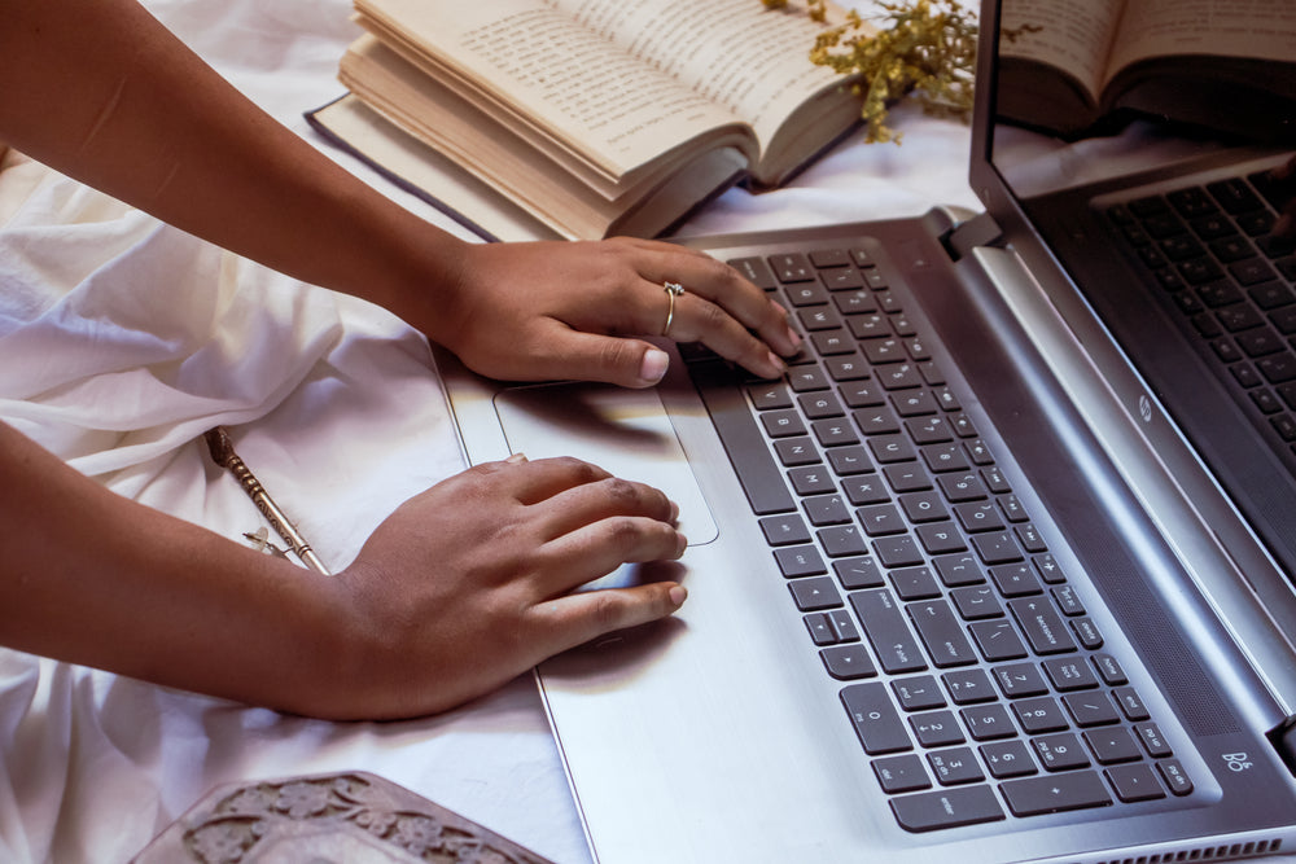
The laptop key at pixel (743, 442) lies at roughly 35.2 in from the camera.
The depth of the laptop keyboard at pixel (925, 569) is 32.8 in.
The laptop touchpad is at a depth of 35.2 in.
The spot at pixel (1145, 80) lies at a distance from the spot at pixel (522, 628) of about 15.1 in.
